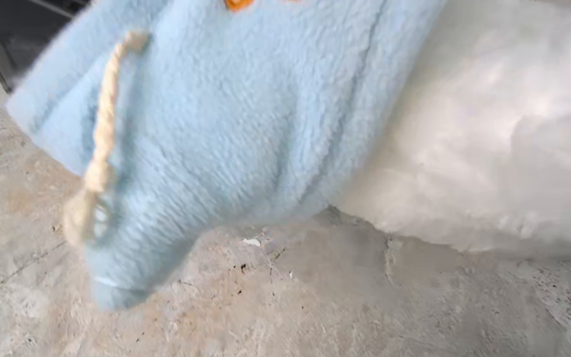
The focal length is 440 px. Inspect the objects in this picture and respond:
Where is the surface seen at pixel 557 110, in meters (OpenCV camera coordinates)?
(0.067, -0.016, 0.121)

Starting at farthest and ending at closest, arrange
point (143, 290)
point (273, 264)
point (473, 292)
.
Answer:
point (273, 264) > point (473, 292) > point (143, 290)

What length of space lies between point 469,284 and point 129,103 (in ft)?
0.640

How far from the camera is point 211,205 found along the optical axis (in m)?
0.117

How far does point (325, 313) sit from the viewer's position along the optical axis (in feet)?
0.782

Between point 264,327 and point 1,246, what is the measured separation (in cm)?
20.6

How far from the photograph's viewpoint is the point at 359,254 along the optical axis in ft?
0.838

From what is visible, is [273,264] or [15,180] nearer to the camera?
[273,264]

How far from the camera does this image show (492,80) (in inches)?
5.07

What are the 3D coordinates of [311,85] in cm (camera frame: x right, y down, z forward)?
(0.6, -2.3, 11.7)

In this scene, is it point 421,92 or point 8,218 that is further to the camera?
point 8,218

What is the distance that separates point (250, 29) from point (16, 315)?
0.250 meters

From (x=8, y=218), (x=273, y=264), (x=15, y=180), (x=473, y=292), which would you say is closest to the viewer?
(x=473, y=292)

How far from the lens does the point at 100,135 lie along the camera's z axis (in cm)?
10.7

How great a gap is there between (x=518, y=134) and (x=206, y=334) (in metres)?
0.180

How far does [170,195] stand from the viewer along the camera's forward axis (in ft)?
0.366

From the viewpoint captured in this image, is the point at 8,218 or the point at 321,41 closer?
the point at 321,41

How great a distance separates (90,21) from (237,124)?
51 mm

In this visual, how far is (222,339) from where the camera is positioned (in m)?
0.237

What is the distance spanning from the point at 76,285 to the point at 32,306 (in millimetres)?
31

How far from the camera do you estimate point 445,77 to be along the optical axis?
13.3 centimetres

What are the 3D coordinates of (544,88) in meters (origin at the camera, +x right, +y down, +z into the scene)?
(0.066, -0.022, 0.124)

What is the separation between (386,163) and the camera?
5.57 inches
